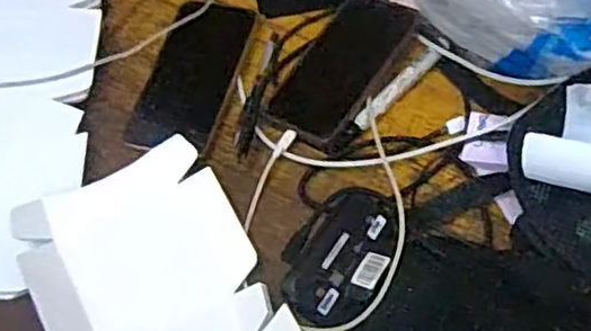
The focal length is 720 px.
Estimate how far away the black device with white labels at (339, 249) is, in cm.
56.8
